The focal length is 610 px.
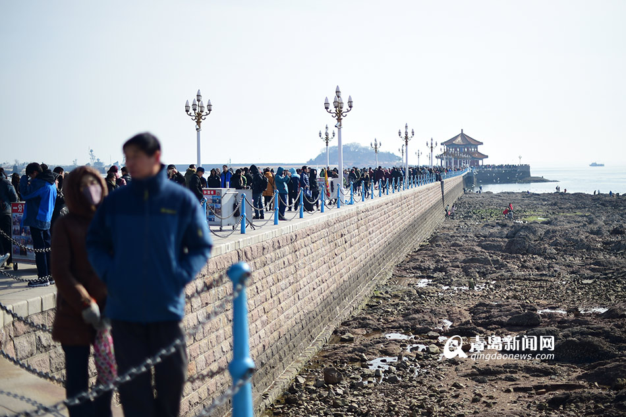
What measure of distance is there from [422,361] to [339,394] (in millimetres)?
2644

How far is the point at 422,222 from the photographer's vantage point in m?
36.8

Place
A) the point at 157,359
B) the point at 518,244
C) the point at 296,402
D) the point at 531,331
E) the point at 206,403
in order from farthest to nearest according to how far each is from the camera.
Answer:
the point at 518,244
the point at 531,331
the point at 296,402
the point at 206,403
the point at 157,359

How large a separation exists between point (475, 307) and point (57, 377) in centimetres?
1321

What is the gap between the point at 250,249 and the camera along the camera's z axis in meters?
10.3

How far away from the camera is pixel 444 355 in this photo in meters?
12.9

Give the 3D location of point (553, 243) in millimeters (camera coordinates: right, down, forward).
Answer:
(11638, 1676, 29406)

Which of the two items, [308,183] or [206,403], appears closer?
[206,403]

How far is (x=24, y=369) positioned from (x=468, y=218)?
46.6 m

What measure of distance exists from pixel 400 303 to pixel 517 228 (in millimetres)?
17890

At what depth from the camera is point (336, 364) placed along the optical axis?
40.7 ft

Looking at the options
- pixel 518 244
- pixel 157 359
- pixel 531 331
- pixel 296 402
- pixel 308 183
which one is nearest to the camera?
pixel 157 359

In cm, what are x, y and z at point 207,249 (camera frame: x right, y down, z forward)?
(-61, 24, 349)

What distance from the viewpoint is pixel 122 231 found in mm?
3357

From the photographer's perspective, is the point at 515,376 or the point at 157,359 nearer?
the point at 157,359

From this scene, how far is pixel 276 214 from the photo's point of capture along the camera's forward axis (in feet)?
45.4

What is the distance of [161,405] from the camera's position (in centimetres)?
347

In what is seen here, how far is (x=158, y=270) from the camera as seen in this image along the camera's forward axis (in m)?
3.34

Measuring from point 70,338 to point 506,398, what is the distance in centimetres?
862

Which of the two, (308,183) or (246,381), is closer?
(246,381)

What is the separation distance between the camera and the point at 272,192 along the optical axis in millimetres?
19922

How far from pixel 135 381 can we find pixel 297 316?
9514 mm

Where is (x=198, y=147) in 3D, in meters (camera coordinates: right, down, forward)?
(-4.06, -2.15, 21.45)
